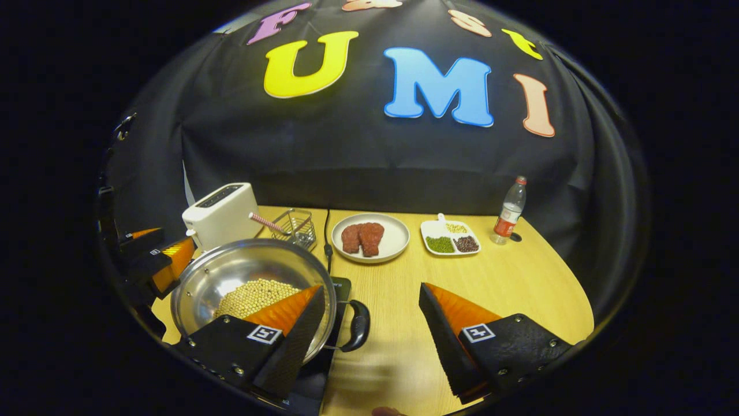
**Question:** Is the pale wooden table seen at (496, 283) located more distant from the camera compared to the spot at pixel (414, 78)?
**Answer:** Nope

